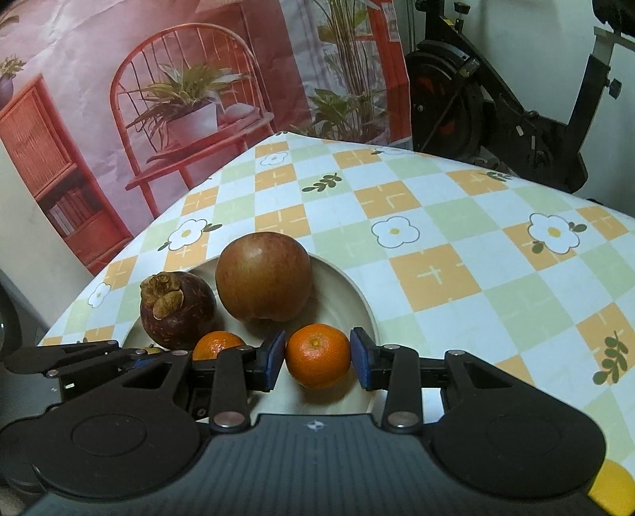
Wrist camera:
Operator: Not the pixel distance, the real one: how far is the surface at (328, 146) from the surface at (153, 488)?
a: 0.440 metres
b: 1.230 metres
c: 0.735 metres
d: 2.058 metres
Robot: a
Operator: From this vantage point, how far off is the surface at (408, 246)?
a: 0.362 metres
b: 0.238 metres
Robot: b
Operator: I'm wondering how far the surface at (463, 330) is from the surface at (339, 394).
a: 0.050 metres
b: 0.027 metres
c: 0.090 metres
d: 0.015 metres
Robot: c
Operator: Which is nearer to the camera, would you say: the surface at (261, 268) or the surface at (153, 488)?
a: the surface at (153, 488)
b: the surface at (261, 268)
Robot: a
